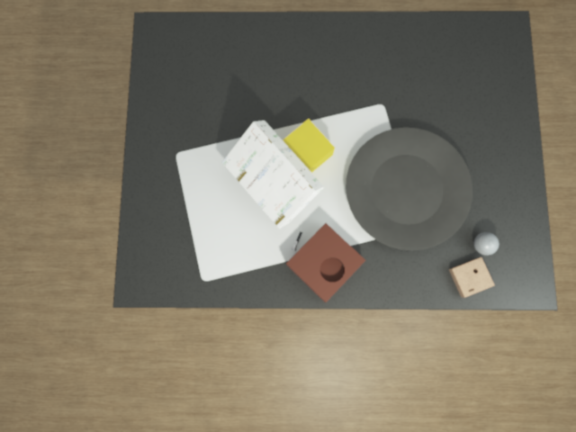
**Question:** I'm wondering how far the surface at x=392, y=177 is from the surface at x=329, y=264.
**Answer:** roughly 21 centimetres

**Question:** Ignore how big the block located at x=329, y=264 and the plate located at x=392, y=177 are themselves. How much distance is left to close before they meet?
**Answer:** roughly 4 centimetres

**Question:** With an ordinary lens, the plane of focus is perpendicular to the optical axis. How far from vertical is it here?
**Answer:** roughly 80°

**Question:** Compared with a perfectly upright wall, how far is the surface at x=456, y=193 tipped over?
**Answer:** roughly 75°

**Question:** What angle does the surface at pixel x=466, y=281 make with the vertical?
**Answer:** roughly 90°

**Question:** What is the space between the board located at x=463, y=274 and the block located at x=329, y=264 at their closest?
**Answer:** roughly 16 centimetres

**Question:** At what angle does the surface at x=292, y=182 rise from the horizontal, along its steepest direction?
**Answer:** roughly 36°

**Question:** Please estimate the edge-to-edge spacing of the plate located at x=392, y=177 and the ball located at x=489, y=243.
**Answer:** roughly 3 centimetres

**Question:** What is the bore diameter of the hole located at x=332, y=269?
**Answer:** roughly 4 centimetres

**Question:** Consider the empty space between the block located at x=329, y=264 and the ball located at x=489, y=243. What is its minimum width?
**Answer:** roughly 21 centimetres

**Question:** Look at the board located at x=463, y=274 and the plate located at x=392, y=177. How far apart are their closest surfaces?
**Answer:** roughly 5 centimetres

